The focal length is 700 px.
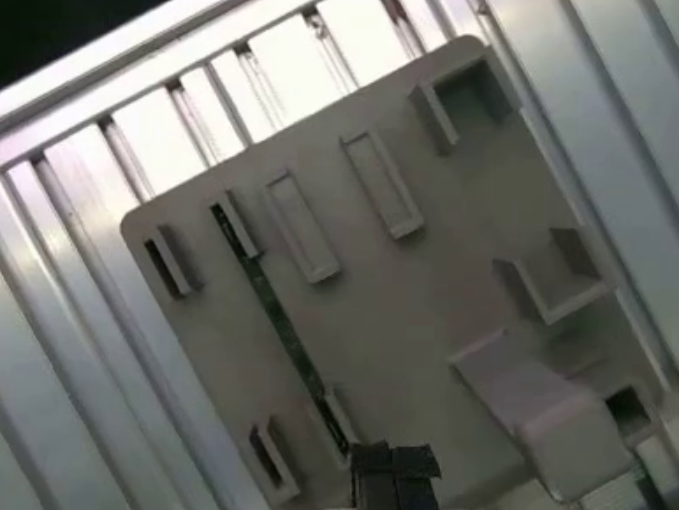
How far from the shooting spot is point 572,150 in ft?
1.177

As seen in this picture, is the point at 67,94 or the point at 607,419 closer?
the point at 607,419

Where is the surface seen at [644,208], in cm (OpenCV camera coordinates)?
(16.0, -2.5, 36.1)

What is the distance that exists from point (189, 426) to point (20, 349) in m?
0.095

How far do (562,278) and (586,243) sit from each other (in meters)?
0.037

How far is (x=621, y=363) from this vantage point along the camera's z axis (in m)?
0.359

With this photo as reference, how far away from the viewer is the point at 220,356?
14.05 inches

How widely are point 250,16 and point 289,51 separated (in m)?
0.027

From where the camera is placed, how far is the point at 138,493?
14.53 inches

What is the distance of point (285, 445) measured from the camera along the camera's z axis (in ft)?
1.170

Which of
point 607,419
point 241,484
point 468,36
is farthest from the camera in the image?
point 241,484

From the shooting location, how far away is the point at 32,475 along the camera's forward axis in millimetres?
368

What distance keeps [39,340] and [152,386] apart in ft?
0.206

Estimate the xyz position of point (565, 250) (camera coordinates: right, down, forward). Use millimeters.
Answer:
(113, -2, 345)

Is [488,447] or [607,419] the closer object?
[607,419]

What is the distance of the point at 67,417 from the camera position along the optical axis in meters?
0.365

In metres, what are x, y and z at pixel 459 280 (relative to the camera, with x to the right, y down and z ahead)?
(0.061, 0.013, 0.354)

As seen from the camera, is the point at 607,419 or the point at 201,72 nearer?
the point at 607,419

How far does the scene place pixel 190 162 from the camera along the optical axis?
1.171 ft

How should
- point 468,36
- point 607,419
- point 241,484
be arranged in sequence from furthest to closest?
point 241,484 → point 468,36 → point 607,419

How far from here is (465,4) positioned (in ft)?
1.157

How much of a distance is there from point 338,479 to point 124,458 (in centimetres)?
11.2

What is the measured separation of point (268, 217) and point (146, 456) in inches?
5.49
